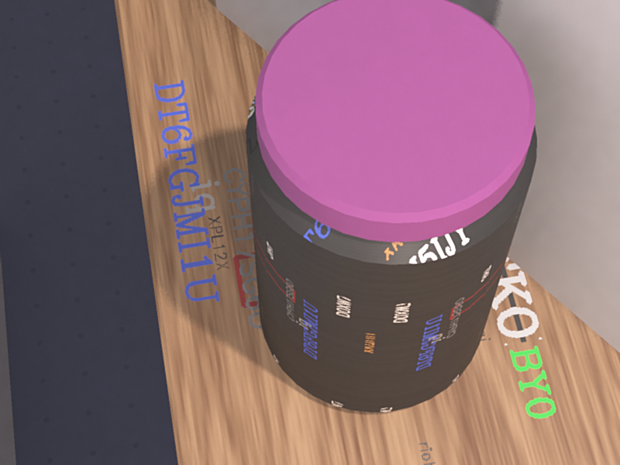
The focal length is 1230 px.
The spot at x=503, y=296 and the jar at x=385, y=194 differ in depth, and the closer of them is the jar at x=385, y=194.
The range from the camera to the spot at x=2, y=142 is 1367 mm.
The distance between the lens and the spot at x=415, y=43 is 358 mm.
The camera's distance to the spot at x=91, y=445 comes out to 1202 mm.
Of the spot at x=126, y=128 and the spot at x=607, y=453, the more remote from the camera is the spot at x=126, y=128.
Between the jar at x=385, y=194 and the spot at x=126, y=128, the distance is 1072 mm.
